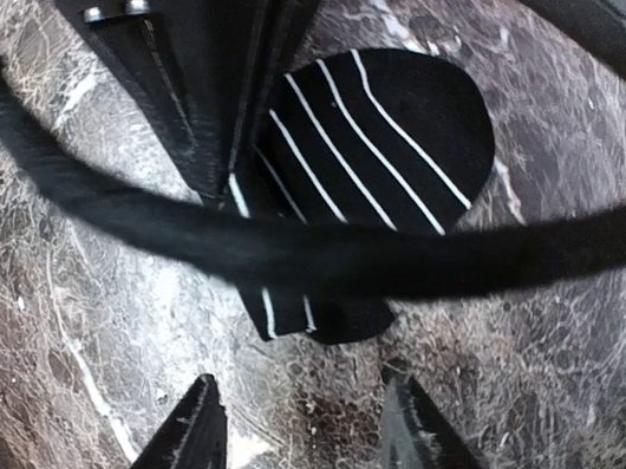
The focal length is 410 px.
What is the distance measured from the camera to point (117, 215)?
0.445ft

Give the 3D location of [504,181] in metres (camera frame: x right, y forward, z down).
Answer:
(0.069, 0.134, -0.020)

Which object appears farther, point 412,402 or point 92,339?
point 92,339

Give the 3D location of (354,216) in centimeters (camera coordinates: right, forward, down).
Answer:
(1.3, 13.0, -0.6)

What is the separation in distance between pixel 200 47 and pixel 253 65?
16 millimetres

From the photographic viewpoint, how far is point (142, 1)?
2.78 inches

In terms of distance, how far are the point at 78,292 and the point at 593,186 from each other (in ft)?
0.665

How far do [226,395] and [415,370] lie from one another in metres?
0.065

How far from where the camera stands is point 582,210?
0.433ft

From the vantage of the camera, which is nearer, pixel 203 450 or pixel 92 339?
pixel 203 450

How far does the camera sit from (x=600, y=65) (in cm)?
13.9

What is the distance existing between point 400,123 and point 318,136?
0.094ft

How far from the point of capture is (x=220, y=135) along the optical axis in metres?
0.099

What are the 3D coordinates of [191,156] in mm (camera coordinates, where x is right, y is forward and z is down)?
(-35, 113, -23)

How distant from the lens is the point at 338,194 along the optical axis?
5.15 inches

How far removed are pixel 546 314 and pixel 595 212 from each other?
4.6 centimetres

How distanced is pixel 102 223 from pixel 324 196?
8.2 centimetres

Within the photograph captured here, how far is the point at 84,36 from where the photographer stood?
9.1 centimetres

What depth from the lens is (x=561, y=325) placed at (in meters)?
0.127

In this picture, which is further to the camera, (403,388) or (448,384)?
(448,384)

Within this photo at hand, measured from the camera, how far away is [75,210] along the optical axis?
0.137m
